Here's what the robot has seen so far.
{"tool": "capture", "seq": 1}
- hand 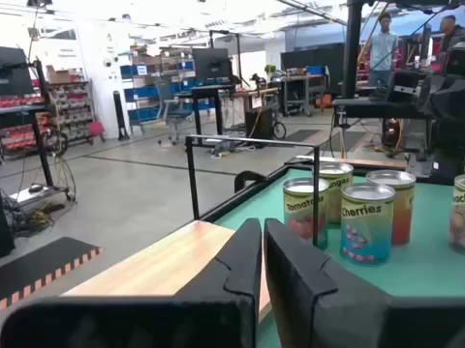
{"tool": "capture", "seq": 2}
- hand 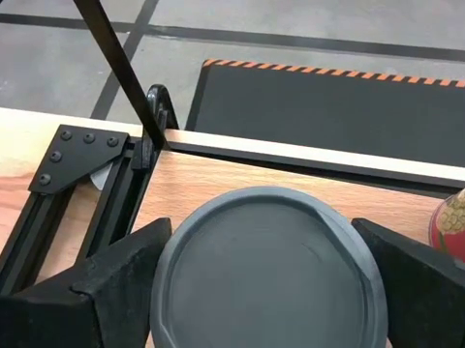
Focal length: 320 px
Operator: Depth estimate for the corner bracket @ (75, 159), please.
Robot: I'd say 245mm.
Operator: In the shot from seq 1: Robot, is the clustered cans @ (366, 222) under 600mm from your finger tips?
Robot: Yes
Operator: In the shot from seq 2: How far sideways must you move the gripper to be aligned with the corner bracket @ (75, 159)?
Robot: About 134mm to the left.
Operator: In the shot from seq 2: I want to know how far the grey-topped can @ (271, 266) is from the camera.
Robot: The camera is 92mm from the grey-topped can @ (271, 266).
